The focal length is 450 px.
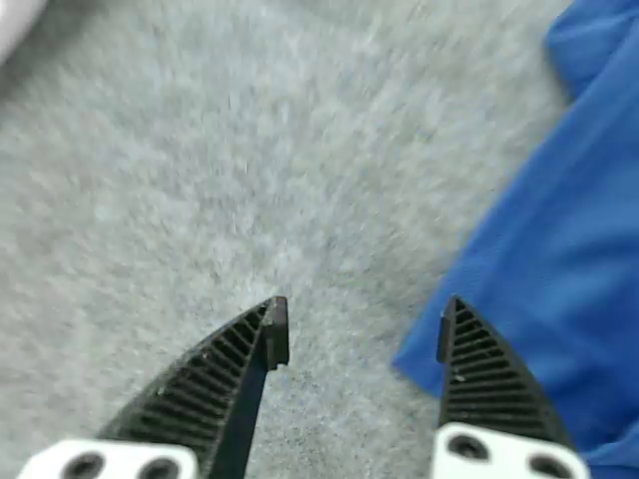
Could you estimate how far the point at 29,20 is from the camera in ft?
0.632

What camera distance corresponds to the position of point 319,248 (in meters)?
0.188

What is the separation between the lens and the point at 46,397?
18.8 centimetres

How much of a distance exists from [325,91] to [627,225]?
13.0cm

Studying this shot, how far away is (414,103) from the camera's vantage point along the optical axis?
0.620 ft

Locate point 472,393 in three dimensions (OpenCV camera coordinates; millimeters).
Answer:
(32, 31, 88)

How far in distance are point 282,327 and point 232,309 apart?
0.243ft

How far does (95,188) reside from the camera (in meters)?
0.190

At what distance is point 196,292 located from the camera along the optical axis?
0.616 feet

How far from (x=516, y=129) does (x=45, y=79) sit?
0.198 m

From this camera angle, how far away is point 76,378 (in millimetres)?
187

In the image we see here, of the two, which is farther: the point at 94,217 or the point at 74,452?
the point at 94,217

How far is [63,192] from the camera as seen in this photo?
7.48 inches

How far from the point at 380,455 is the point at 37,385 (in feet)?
0.472

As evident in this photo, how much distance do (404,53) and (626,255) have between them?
119mm

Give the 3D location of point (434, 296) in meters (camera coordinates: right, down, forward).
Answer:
(0.051, 0.025, 0.184)

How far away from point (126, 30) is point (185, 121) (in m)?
0.046

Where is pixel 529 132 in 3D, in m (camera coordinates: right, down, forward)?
(0.091, -0.042, 0.188)

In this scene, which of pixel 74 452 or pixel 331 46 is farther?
pixel 331 46

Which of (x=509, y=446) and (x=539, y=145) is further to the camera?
(x=539, y=145)

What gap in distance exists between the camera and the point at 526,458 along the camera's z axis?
0.233ft
